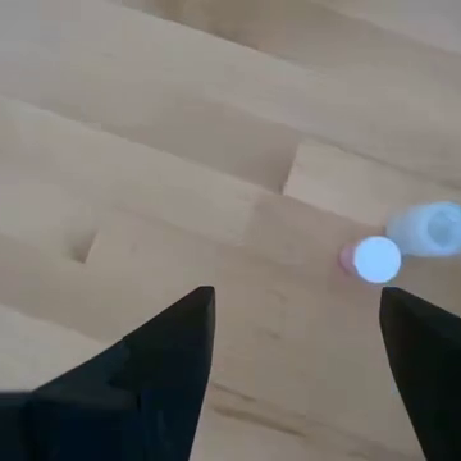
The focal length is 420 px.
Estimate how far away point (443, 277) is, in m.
0.293
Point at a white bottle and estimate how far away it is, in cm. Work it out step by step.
Position in the image: (432, 229)
Edges: (429, 204), (429, 256)
Apparent size = 256 - 204 = 52 px
Real size ≈ 3.0 cm
Distance = focal length · real size / apparent size = 420 · 3.0 / 52 = 24.2 cm
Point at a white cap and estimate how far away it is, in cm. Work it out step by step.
Position in the image: (377, 255)
Edges: (354, 260), (401, 260)
Apparent size = 401 - 354 = 47 px
Real size ≈ 2.7 cm
Distance = focal length · real size / apparent size = 420 · 2.7 / 47 = 24.1 cm
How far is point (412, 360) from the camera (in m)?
0.089
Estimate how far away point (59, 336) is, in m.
0.296
